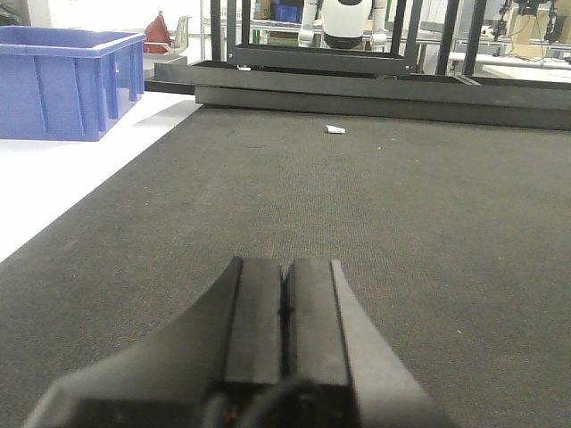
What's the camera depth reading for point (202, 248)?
41.8cm
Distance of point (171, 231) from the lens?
44.7cm
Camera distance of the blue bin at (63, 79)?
76.3cm
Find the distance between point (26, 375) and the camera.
26.5cm
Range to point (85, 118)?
80.0cm
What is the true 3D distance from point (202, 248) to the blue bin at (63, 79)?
51.5cm
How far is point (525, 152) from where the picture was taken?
78.0cm
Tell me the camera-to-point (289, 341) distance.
8.2cm
